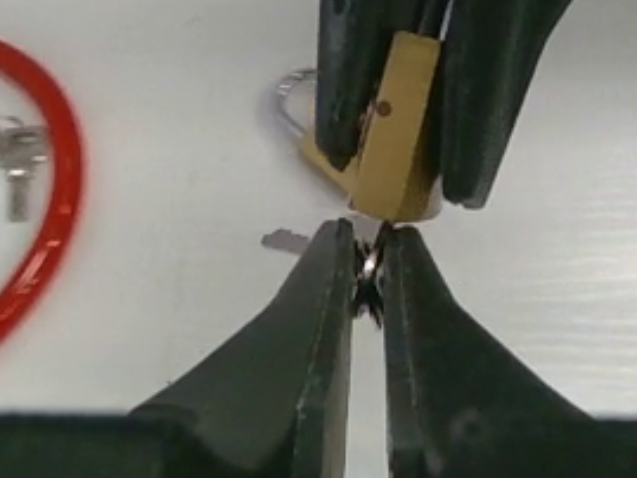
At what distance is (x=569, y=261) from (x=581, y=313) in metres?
0.019

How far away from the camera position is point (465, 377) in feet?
0.289

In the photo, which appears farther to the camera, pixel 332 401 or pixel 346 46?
pixel 346 46

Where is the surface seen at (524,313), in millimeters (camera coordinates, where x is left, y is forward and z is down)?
(-71, 318, 25)

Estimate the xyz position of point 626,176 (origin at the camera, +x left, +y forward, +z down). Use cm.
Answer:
(-11.3, 33.2, -2.3)

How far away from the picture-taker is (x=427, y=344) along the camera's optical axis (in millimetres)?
97

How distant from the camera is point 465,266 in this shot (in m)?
0.327

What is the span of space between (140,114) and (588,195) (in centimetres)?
17.8

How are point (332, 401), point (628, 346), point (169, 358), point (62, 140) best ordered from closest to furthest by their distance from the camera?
1. point (332, 401)
2. point (628, 346)
3. point (169, 358)
4. point (62, 140)

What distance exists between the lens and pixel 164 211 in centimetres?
35.3

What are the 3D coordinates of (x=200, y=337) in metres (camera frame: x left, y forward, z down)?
(0.041, 0.331, 0.033)

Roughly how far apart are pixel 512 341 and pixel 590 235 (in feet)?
0.159

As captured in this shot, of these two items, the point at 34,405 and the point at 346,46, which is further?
the point at 34,405

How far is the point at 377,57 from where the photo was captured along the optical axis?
121mm

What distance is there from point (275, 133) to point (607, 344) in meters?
0.146

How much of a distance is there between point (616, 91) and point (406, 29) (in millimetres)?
247

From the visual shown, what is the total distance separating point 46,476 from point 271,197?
0.314 m

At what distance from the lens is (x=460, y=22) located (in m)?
0.112

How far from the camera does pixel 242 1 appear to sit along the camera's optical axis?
0.388 meters

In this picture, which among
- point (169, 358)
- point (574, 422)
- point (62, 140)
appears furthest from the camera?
point (62, 140)

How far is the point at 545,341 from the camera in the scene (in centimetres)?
31.3

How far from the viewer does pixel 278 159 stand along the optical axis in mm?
355

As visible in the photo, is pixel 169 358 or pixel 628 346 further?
pixel 169 358
